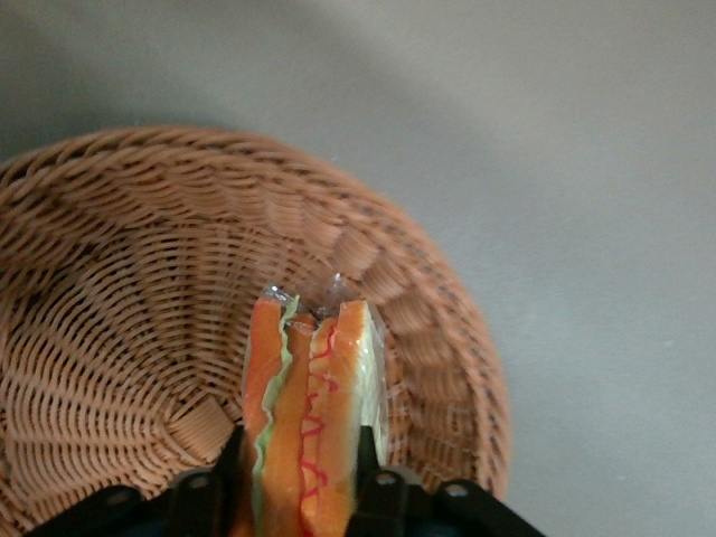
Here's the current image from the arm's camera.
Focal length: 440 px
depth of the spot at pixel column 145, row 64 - 220 mm
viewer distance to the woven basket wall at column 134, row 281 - 217 mm
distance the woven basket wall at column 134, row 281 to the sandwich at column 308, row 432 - 137 mm
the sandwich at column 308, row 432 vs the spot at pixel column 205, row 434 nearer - the sandwich at column 308, row 432
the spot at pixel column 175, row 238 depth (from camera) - 214 mm
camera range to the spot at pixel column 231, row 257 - 219 mm
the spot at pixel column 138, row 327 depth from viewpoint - 221 mm
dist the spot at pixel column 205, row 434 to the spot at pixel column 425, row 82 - 221 mm
